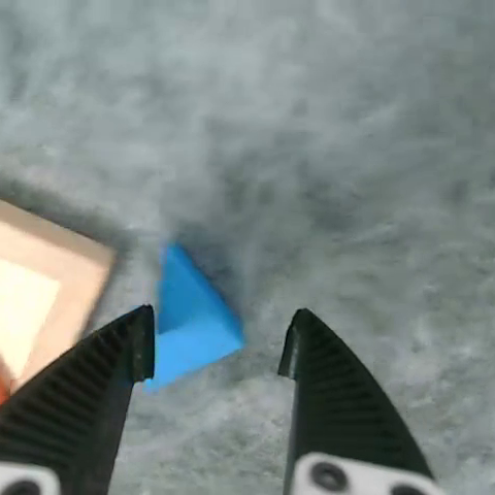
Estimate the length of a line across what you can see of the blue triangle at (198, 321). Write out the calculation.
Physical size: about 2.3 cm
Edges: (158, 316), (242, 327)
Size in the image = sqrt((242 - 158)^2 + (327 - 316)^2) = 85 px
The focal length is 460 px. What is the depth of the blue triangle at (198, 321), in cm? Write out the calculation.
Depth = focal length * physical size / size in the image = 460 * 2.3 / 85 = 12.4 cm
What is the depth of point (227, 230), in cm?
11.7
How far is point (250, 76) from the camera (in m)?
0.100
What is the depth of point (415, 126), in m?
0.103
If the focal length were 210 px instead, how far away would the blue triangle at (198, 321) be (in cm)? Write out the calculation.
Depth = focal length * physical size / size in the image = 210 * 2.3 / 85 = 5.7 cm
